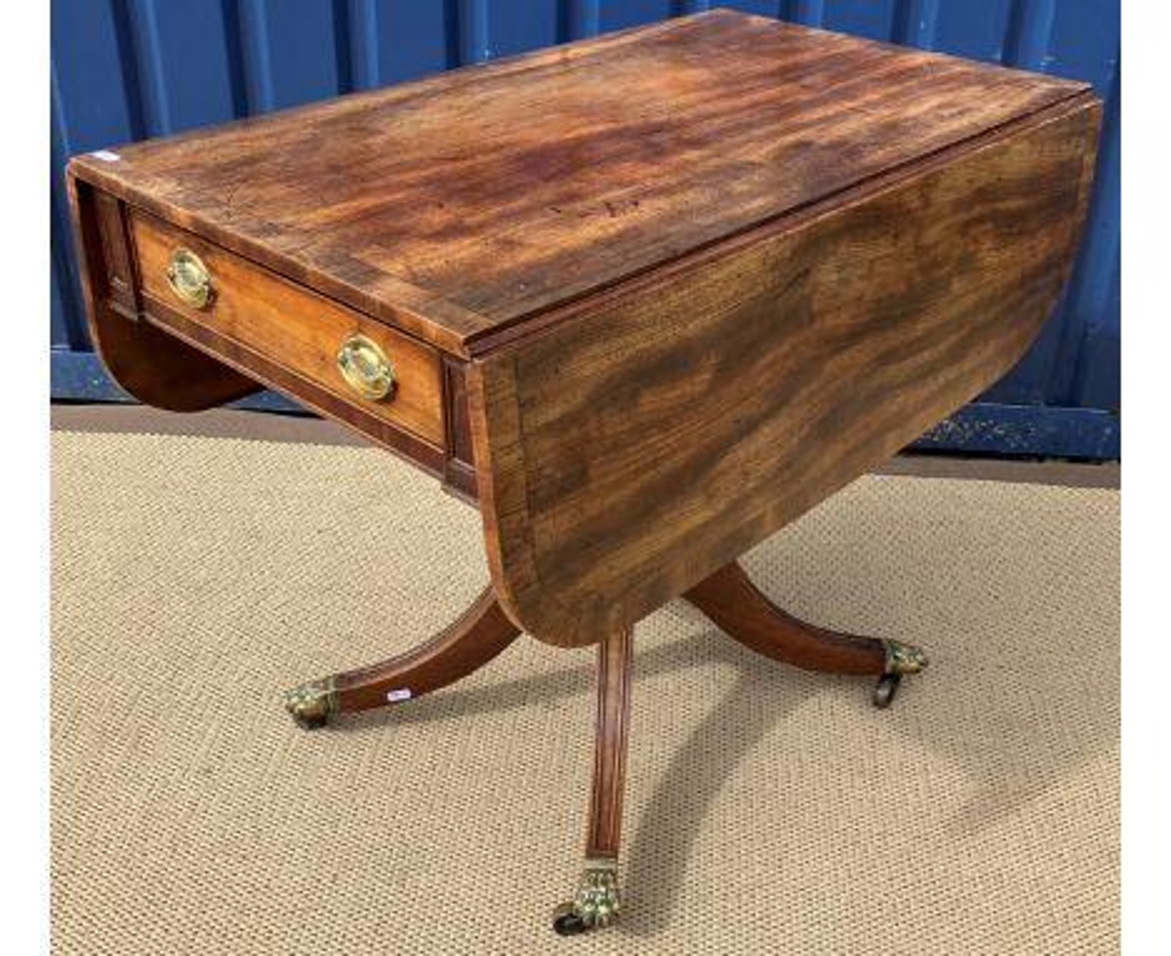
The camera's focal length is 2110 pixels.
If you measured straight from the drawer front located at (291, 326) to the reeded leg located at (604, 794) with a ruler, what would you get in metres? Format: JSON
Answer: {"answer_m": 0.58}
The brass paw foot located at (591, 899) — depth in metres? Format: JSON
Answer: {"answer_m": 1.99}
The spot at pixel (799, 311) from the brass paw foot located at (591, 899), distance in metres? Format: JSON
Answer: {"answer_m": 0.60}
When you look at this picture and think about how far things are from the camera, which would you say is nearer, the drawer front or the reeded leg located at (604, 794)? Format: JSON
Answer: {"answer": "drawer front"}
